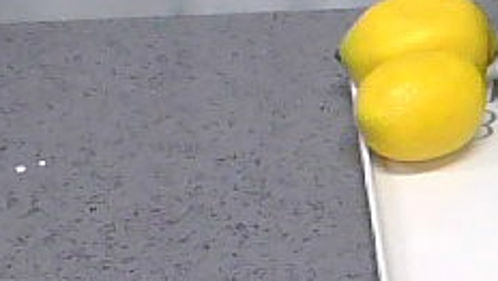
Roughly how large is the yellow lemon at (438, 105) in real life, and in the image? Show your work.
Actual size ≈ 6.7 cm
Edge pixels: (357, 105), (484, 105)
Size in pixels = 484 - 357 = 127 px
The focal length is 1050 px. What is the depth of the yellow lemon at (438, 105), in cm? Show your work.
Depth = focal length · actual size / size in pixels = 1050 · 6.7 / 127 = 55.4 cm
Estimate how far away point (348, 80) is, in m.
0.648
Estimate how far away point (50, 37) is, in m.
0.696
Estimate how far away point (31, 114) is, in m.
0.621
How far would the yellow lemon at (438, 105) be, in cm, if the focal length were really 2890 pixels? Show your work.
Depth = focal length · actual size / size in pixels = 2890 · 6.7 / 127 = 152.5 cm
